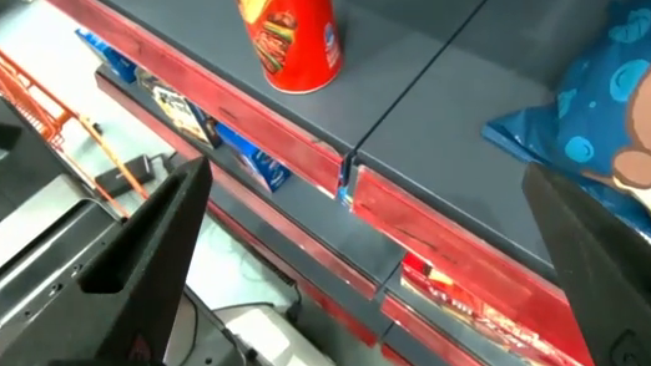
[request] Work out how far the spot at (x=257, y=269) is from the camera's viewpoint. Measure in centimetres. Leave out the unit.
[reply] 120.1
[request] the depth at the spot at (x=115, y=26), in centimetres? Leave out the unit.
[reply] 42.2
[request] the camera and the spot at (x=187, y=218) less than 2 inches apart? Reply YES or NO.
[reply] NO
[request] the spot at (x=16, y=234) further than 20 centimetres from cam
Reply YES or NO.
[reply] YES
